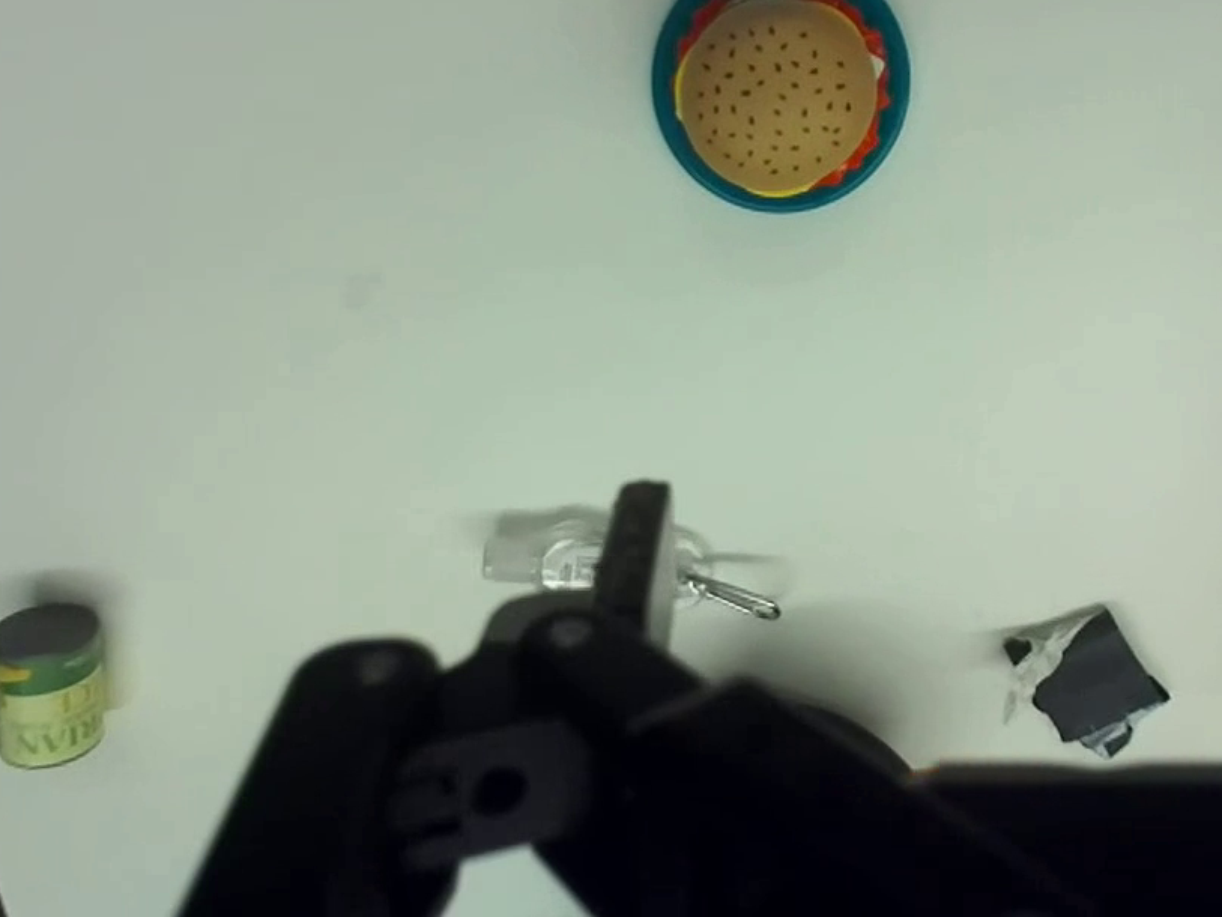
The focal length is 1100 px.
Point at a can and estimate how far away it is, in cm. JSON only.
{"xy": [51, 687], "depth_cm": 49.8}
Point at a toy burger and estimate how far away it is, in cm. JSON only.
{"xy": [777, 92], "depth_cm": 36.2}
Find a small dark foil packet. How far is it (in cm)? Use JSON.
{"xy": [1101, 683], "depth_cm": 51.9}
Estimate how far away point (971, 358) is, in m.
0.469
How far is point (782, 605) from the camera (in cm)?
51.9
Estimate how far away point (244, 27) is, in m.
0.433
